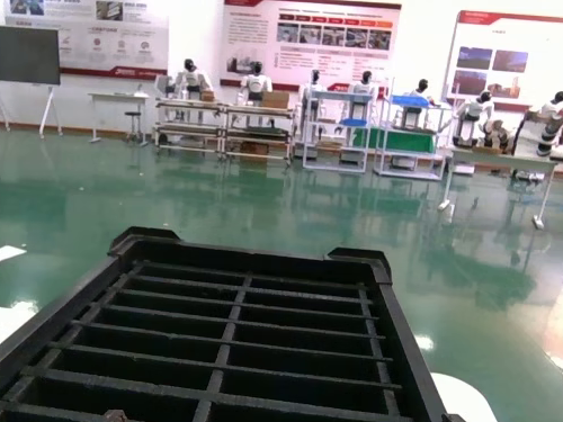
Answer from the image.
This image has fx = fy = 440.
Estimate how far from the lens pixel [403, 146] is. Use m. Format: JSON
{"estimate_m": 6.35}
Depth-wise, which is further back, pixel [362, 168] or pixel [203, 375]? Format: JSON
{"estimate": "pixel [362, 168]"}
What's the camera depth reading for pixel [450, 45] (m)? Format: JSON
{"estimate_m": 6.59}
depth of pixel [115, 55]
Use m. Format: JSON
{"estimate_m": 6.73}
How far into the scene is pixel [247, 57], counting from the camera (m)? Format: JSON
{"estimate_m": 6.72}
